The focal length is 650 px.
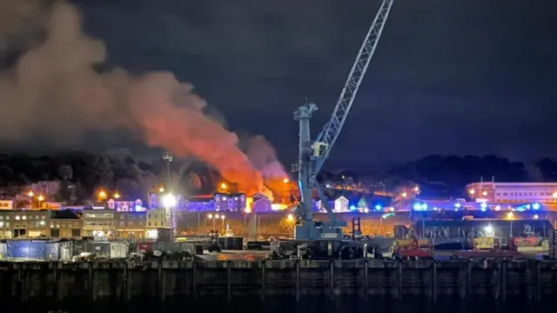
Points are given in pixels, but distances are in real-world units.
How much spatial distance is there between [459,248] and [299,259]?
24.7 meters

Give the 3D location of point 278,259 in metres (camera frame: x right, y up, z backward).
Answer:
(-0.03, -6.83, -42.94)

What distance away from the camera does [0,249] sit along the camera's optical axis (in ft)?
170

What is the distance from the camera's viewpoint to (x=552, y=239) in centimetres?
4862

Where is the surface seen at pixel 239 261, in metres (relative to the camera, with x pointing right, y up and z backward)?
(-2.39, -6.47, -40.00)

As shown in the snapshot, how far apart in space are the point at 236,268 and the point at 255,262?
4.03ft

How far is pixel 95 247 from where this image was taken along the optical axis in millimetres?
51375

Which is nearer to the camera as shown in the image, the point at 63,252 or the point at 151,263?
the point at 151,263

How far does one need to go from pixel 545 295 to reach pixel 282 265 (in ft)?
53.3

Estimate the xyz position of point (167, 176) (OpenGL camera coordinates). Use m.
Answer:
(-12.00, -2.12, -70.06)

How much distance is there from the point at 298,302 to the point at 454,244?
28523 mm

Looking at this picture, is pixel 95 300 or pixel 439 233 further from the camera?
pixel 439 233

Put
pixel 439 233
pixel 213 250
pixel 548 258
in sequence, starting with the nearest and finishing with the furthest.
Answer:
pixel 548 258 < pixel 213 250 < pixel 439 233

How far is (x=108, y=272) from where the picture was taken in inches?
1549

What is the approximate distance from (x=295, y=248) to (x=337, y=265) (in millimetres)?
14046

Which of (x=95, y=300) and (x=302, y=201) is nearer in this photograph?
(x=95, y=300)

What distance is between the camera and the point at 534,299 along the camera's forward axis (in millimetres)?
39062

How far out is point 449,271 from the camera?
131 ft

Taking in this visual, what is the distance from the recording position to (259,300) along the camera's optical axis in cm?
3841

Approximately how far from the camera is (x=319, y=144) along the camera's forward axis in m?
65.8

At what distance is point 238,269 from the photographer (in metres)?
39.5

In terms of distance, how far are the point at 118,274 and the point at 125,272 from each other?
63 centimetres

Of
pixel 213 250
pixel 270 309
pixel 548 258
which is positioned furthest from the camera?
pixel 213 250
